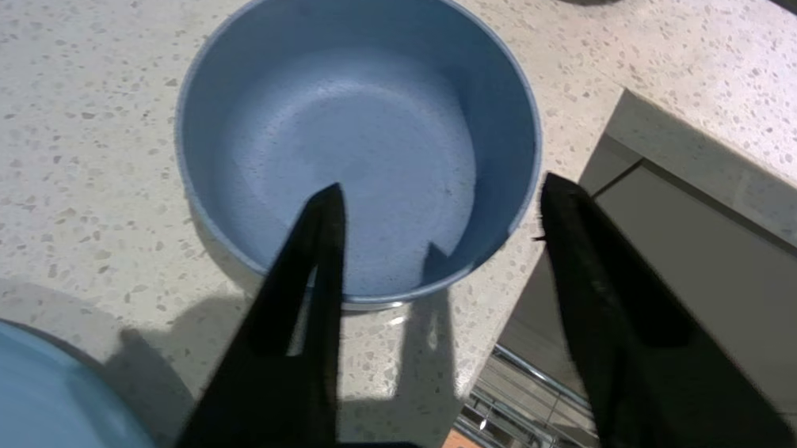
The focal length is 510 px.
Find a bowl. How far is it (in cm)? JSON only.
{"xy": [357, 133], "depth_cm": 21.8}
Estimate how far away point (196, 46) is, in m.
0.233
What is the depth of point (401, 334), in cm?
20.4
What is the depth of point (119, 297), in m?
0.193
